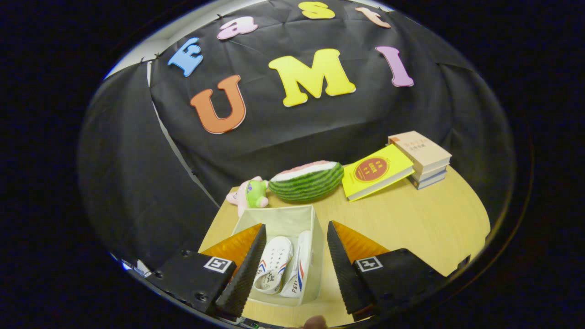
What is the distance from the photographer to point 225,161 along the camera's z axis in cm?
81.6

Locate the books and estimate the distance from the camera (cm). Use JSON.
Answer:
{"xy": [422, 157], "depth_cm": 40.0}

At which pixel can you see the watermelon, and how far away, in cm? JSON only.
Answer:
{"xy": [306, 182], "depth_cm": 51.2}

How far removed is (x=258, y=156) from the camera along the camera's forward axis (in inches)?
31.17

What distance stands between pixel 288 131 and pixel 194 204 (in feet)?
2.62

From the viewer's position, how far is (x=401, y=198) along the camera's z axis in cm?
43.4

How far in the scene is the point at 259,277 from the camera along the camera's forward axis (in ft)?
0.94

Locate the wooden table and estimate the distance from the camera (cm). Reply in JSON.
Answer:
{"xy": [411, 219], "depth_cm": 34.6}

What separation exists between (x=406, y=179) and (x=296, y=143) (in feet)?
1.81

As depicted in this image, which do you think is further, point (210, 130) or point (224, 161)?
point (224, 161)

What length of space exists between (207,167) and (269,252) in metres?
0.77

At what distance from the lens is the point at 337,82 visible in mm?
577

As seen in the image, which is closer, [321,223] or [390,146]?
[321,223]

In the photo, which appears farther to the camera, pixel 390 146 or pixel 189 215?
pixel 189 215

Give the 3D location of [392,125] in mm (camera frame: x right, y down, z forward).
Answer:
(521, -280, 669)

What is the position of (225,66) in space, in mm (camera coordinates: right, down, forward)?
(-390, -638, 540)

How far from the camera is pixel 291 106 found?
0.66m

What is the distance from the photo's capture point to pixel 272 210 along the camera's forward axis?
364 mm

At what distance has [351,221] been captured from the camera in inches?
17.15

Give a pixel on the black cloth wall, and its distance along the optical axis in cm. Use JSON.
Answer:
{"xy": [320, 123], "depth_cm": 69.2}

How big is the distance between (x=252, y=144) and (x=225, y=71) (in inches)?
20.18
